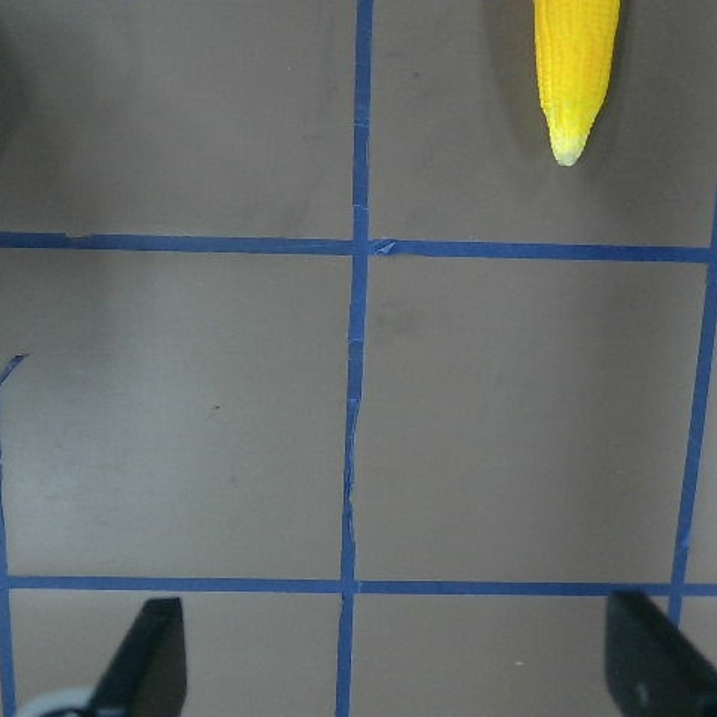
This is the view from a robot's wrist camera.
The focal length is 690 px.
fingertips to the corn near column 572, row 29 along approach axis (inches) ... 10
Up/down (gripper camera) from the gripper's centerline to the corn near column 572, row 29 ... up
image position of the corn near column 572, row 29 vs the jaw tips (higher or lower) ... higher
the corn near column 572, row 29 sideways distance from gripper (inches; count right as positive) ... 5
